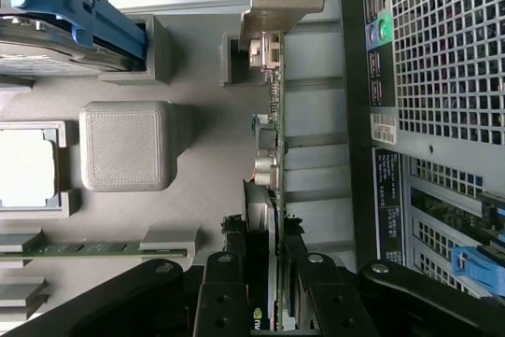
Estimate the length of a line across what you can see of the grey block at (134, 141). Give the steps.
True size: about 2.8 cm
Edges: (134, 102), (136, 190)
Apparent size = sqrt((136 - 134)^2 + (190 - 102)^2) = 88 px
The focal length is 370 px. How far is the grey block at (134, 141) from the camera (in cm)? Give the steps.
Depth = focal length * true size / apparent size = 370 * 2.8 / 88 = 11.8 cm
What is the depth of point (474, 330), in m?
0.077
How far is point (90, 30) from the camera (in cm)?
13.2
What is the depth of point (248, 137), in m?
0.256
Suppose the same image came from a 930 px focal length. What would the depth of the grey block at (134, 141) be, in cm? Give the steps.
Depth = focal length * true size / apparent size = 930 * 2.8 / 88 = 29.6 cm
